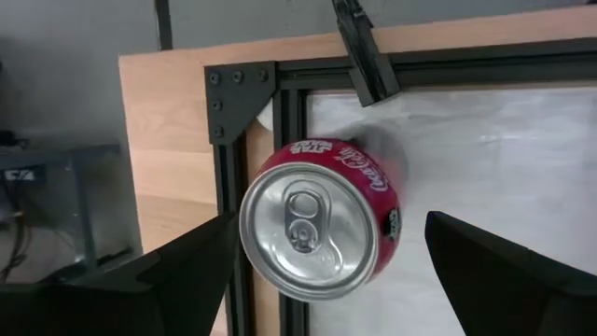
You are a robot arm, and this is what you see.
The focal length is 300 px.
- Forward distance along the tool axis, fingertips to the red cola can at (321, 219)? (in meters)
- 0.039 m
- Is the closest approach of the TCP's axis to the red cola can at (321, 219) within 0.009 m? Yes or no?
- no
